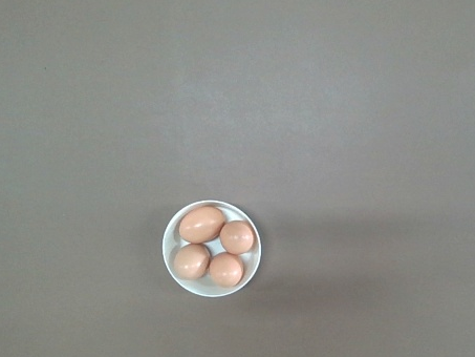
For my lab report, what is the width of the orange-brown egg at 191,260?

around 0.04 m

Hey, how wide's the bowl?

around 0.12 m

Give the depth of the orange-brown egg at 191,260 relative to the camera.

around 0.49 m

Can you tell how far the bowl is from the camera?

around 0.50 m

